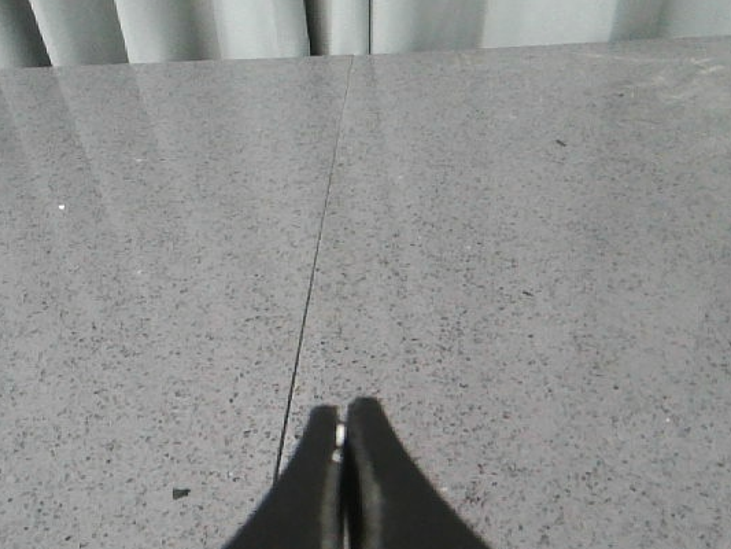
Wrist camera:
What's the distance to the spot at <270, 154> from the camera position in m?
0.524m

The spot at <490, 400> is how far from the camera in m?
0.324m

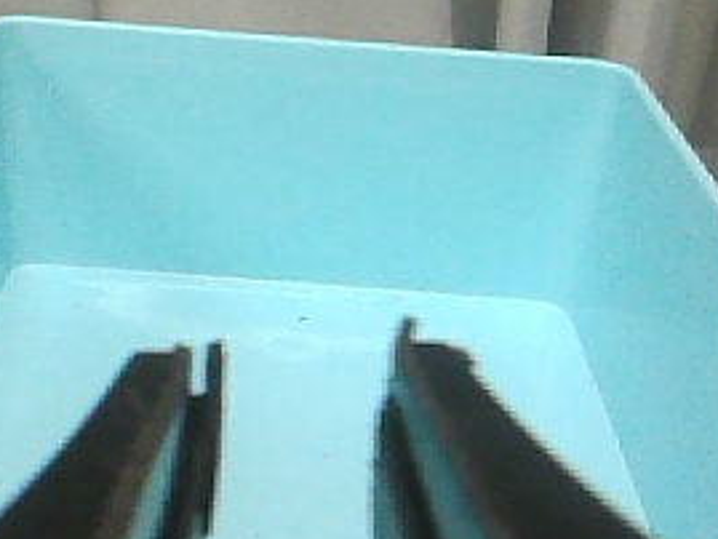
What's the distance to the spot at <190, 62> from the camera position in m?
0.473m

The spot at <553, 17> is how far from the camera in m?
0.683m

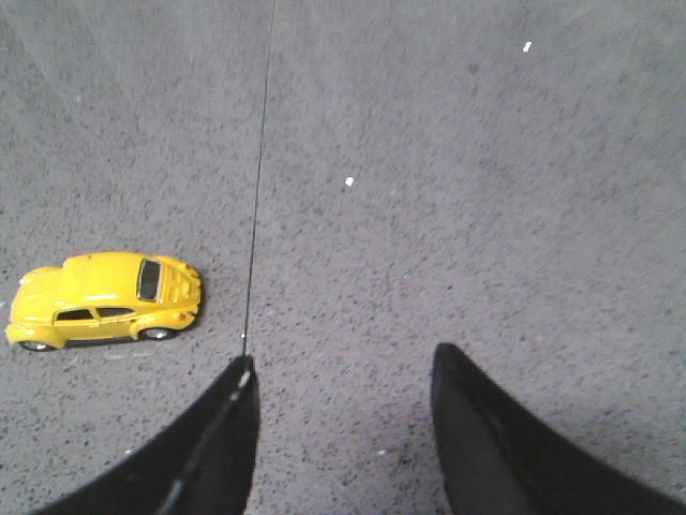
What's the distance to the spot at <145, 397> from the camera position in m?
0.289m

The spot at <362, 182> is how far from the camera in m?
0.366m

